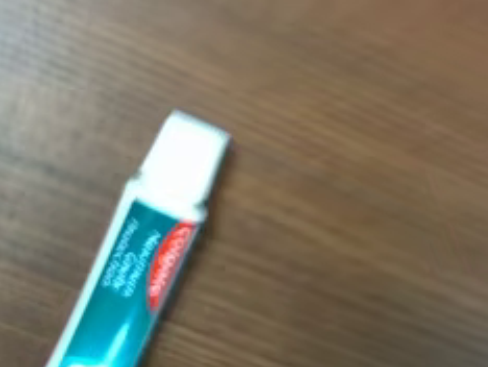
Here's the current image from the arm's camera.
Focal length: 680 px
Ignore everything else; how wide is the white cap at (180, 169) in meters? Digits only.
Answer:
0.017
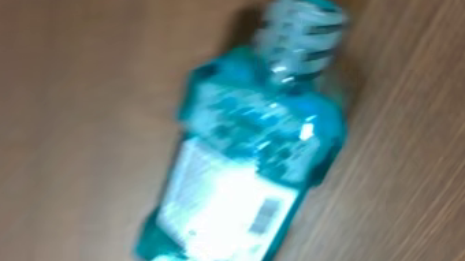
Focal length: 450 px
Ignore everything else; how wide is the white label at (224, 208) in meters? Digits only.
Answer:
0.058
